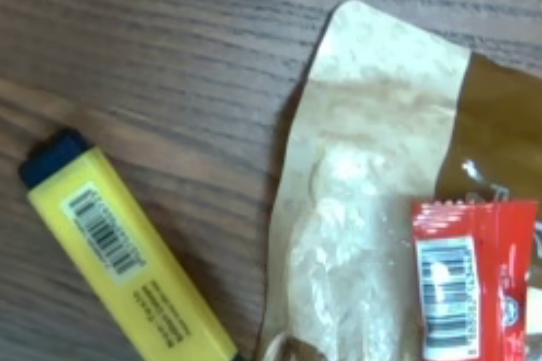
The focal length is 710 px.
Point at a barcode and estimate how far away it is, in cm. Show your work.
Location: (451, 292)
Edge pixels: (445, 238), (455, 360)
Span in the image = √((455 − 445)² + (360 − 238)²) = 122 px
Physical span ≈ 3.3 cm
Distance = focal length × physical span ÷ span in the image = 710 × 3.3 ÷ 122 = 19.2 cm
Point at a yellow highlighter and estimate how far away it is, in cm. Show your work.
Location: (81, 200)
Edge pixels: (123, 327), (191, 280)
Span in the image = √((191 − 123)² + (327 − 280)²) = 83 px
Physical span ≈ 2.5 cm
Distance = focal length × physical span ÷ span in the image = 710 × 2.5 ÷ 83 = 21.4 cm
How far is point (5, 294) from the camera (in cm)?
22.7
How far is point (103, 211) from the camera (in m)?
0.207
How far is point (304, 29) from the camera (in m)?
0.214
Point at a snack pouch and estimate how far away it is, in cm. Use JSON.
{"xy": [427, 123], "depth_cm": 20.6}
